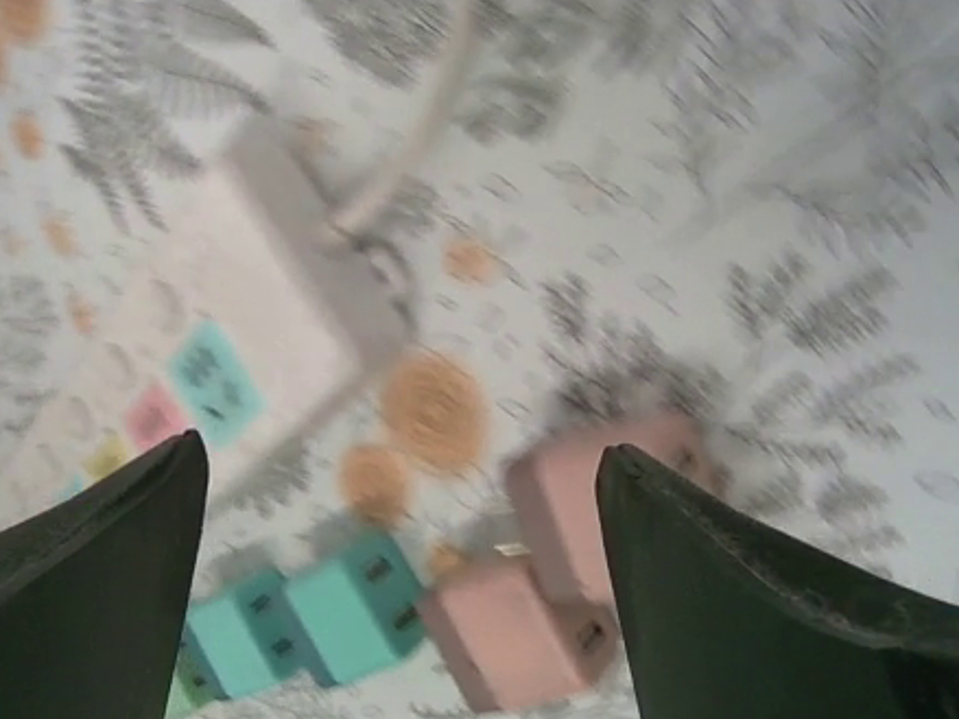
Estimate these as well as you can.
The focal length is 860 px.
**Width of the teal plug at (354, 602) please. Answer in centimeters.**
4.6 centimeters

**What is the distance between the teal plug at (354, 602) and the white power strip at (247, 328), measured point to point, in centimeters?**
9.3 centimeters

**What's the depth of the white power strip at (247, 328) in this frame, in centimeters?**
26.1 centimeters

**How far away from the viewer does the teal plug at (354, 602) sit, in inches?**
10.8 inches

